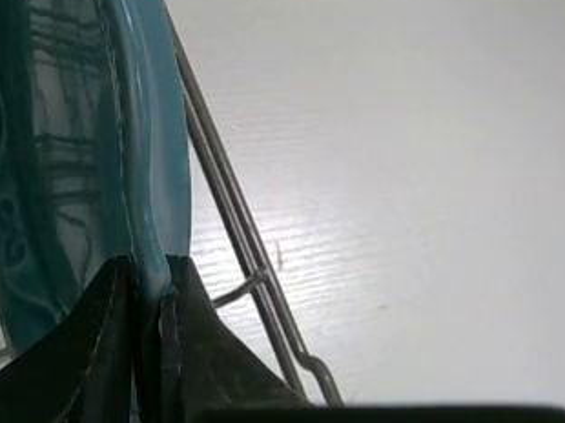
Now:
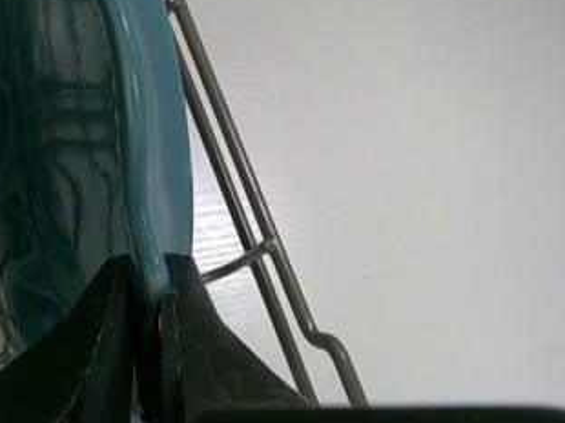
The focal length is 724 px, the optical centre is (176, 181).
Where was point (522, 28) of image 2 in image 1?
[547, 54]
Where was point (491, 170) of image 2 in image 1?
[513, 198]
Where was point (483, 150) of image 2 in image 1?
[505, 178]
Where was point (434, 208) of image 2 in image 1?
[453, 237]
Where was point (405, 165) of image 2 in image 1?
[423, 195]
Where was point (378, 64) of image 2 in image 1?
[395, 98]
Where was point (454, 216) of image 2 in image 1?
[474, 244]
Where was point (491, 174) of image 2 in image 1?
[513, 201]
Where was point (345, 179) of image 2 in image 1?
[361, 211]
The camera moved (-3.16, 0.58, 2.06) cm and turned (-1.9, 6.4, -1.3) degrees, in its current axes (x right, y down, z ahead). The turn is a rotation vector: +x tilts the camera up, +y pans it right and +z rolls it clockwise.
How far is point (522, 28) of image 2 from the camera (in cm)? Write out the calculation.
Match in image 1: (547, 54)
Lens distortion: small
Corrected for the turn = (547, 54) rotated by (1.9, -6.4, 1.3) degrees = (455, 43)
Disparity in x = 455 - 522 = -67 px
Pixels from centre = 455 - 176 = 279 px
Depth = (focal length × move right - pixels from centre × move ahead) / disparity = (724 × (-3.16) - 279 × 2.06) / (-67) = (-2287.84 - 574.74) / (-67) = -2862.58 / (-67) = 42.7 cm
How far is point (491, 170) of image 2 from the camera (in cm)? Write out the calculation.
Match in image 1: (513, 198)
Lens distortion: small
Corrected for the turn = (513, 198) rotated by (1.9, -6.4, 1.3) degrees = (419, 180)
Disparity in x = 419 - 491 = -72 px
Pixels from centre = 419 - 176 = 243 px
Depth = (focal length × move right - pixels from centre × move ahead) / disparity = (724 × (-3.16) - 243 × 2.06) / (-72) = (-2287.84 - 500.58) / (-72) = -2788.42 / (-72) = 38.7 cm
